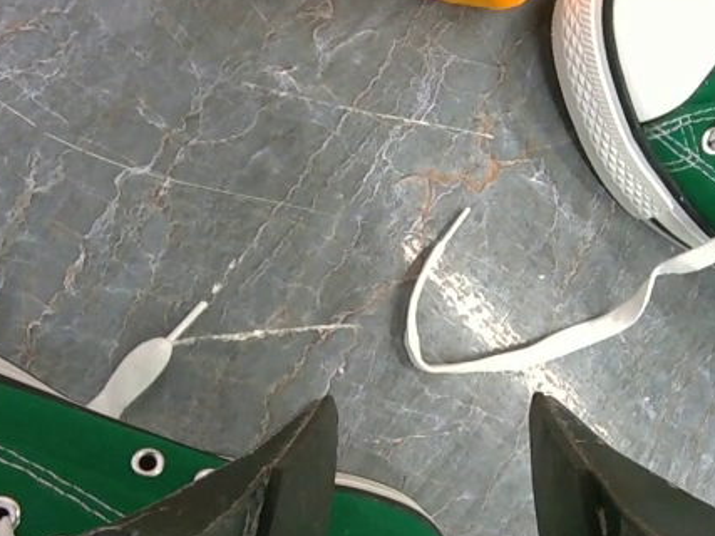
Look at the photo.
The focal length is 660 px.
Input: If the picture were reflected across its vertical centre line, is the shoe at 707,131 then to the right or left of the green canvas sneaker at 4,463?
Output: Left
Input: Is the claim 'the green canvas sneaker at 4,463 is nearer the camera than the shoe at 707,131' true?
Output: Yes
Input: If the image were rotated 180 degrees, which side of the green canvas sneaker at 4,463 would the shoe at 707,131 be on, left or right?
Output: Left
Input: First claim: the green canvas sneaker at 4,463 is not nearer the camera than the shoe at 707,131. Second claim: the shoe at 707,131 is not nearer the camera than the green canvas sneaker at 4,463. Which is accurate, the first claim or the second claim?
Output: The second claim
